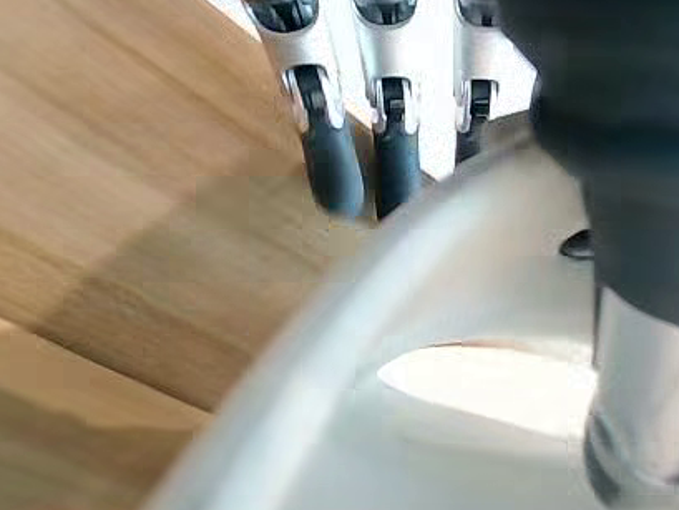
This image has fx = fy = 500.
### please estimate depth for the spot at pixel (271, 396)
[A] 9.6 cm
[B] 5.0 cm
[A] 9.6 cm

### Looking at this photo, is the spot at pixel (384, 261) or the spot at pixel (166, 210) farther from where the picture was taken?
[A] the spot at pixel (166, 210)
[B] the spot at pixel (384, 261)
[A] the spot at pixel (166, 210)

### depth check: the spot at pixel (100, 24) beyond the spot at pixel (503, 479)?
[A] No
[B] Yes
[A] No

